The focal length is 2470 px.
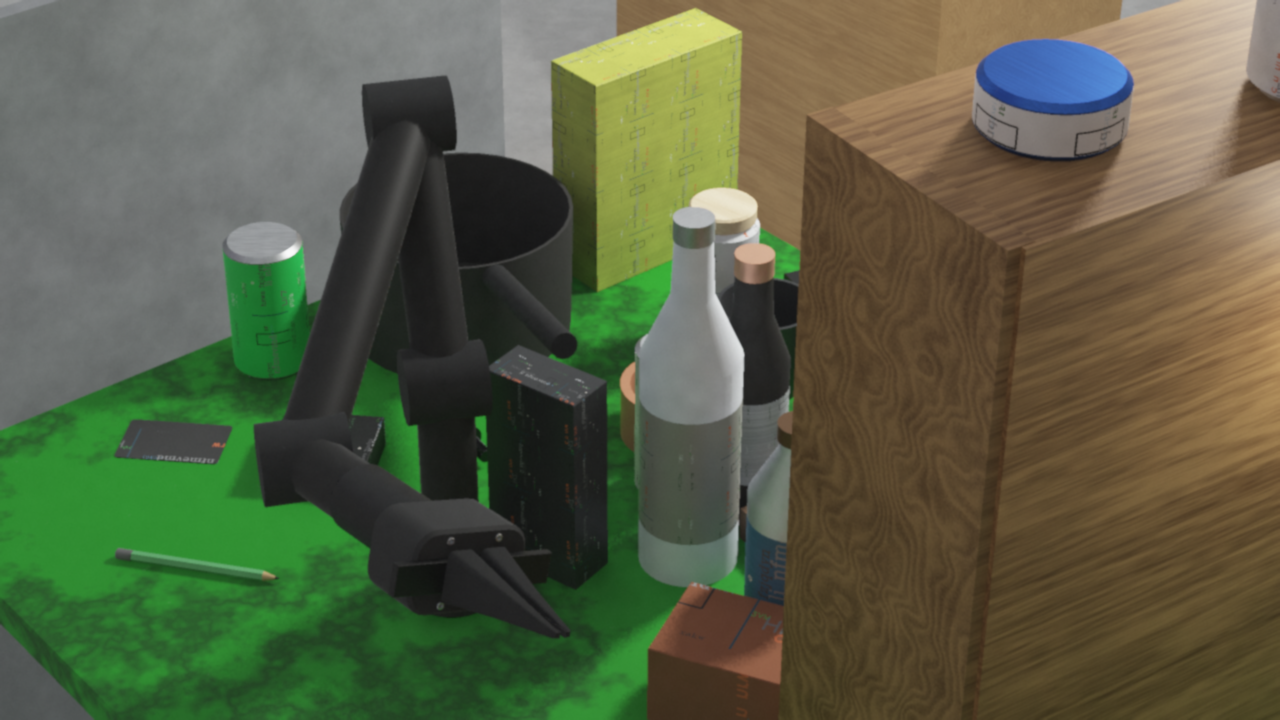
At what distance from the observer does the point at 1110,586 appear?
1.43 metres

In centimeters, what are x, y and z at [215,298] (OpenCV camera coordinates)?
(-42.3, -6.1, 246.2)

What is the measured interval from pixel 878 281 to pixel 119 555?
0.78 meters

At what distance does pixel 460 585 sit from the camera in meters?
1.43

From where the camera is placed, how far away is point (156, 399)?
6.809 ft

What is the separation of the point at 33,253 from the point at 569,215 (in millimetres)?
538

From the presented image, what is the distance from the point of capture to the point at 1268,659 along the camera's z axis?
1.57 meters

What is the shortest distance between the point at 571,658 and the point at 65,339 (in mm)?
789

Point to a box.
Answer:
(643, 138)

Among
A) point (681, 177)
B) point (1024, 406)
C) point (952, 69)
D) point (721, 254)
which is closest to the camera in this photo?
point (1024, 406)

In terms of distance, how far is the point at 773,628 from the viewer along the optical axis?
67.95 inches

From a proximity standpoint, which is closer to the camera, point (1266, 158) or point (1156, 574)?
point (1266, 158)

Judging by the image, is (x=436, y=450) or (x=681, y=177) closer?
(x=436, y=450)

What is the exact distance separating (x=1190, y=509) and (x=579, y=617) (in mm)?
552

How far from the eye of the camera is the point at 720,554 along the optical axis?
1.86m

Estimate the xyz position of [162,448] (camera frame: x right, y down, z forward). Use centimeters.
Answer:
(-39.0, 7.2, 201.5)

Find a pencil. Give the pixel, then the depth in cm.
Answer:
[193,565], 187.7 cm

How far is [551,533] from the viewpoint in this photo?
1.85m

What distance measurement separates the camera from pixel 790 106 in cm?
375.5
